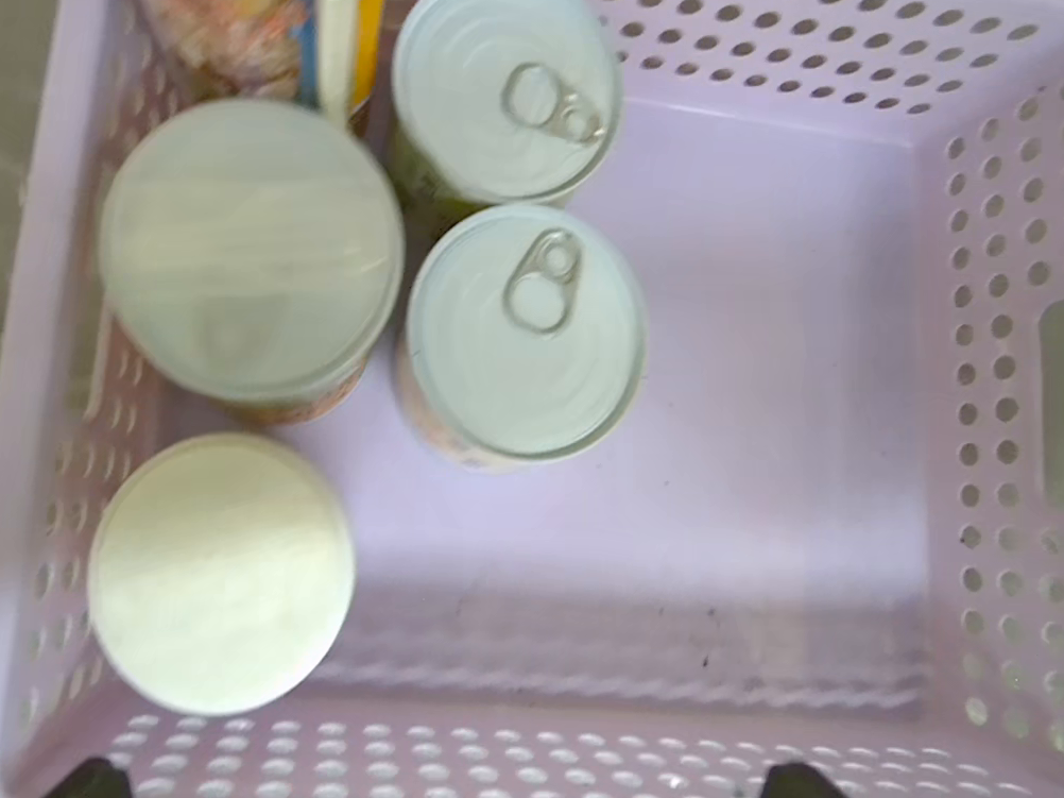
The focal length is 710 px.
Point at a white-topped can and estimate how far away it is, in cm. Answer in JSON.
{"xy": [525, 340], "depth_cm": 21.6}
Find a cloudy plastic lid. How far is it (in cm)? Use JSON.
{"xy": [249, 234], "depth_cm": 18.1}
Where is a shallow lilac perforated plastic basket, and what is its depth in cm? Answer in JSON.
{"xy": [850, 565], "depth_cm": 28.7}
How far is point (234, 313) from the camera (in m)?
0.180
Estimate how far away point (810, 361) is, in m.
0.296
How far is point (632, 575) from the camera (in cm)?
27.3
